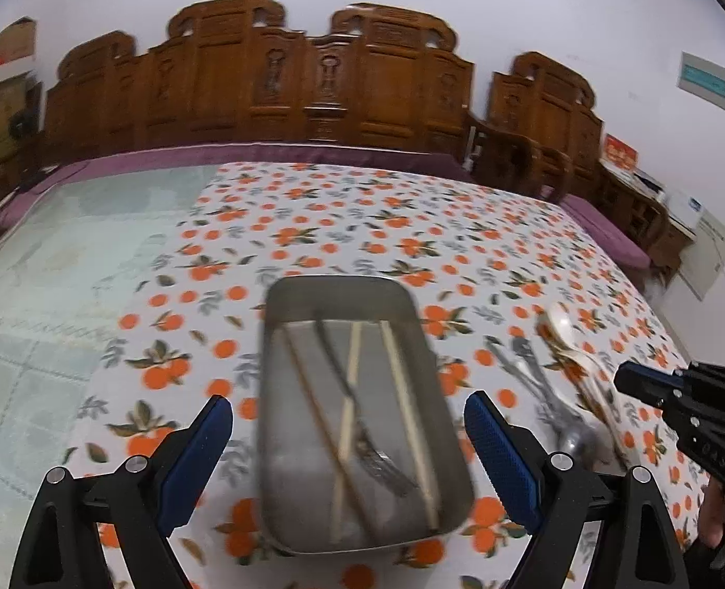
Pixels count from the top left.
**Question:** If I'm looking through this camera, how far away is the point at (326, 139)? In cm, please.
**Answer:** 117.3

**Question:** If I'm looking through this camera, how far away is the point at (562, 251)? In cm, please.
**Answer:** 52.7

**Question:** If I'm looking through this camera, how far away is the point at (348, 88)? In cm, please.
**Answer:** 108.9

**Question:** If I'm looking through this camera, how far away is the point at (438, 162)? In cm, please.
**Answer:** 115.6

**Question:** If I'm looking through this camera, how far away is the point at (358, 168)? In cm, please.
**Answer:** 64.6

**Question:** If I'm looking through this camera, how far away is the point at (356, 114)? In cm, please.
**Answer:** 114.1

